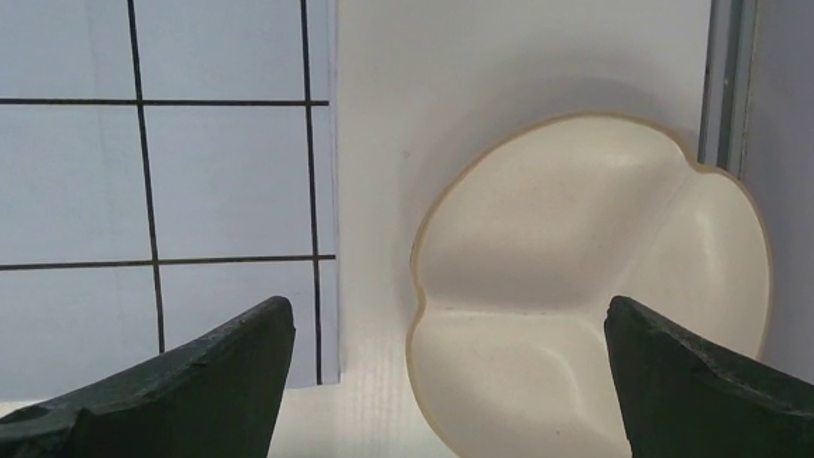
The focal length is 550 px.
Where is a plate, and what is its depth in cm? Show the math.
Pixel: (589, 209)
Endpoints: (437, 433), (706, 167)
Size in pixels = √((706 - 437)² + (433 - 167)²) = 378 px
True size ≈ 20.2 cm
Depth = focal length × true size / size in pixels = 550 × 20.2 / 378 = 29.4 cm
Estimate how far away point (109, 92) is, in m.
0.271
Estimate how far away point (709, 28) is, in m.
0.322
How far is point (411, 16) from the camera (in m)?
0.290
